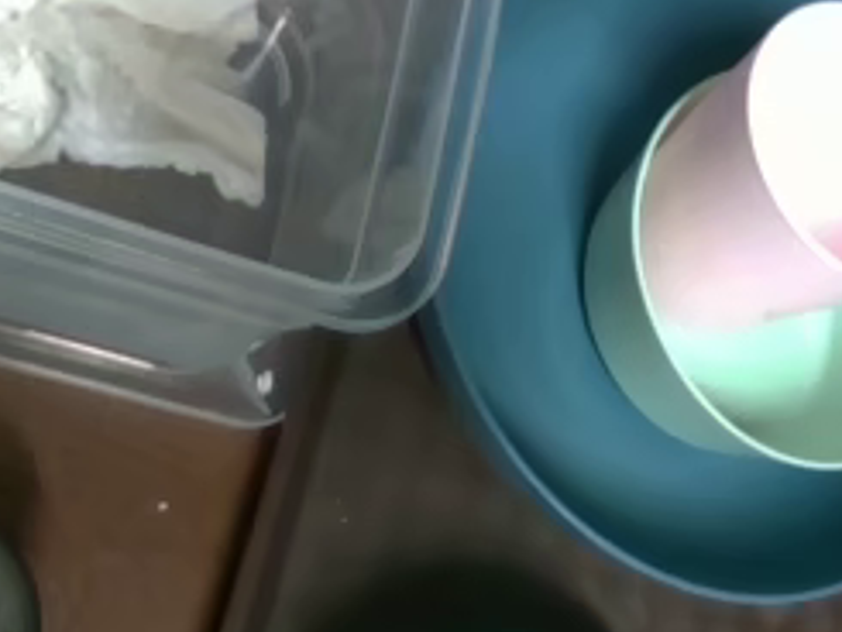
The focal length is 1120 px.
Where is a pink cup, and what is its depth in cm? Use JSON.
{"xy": [819, 190], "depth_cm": 31.1}
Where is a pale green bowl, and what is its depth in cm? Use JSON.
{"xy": [812, 393], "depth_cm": 34.7}
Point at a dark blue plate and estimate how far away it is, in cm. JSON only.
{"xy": [644, 1], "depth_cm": 34.2}
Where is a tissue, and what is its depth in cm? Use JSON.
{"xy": [25, 42], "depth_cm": 26.6}
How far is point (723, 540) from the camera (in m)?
0.332
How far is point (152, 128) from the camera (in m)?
0.283
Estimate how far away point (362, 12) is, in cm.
31.2
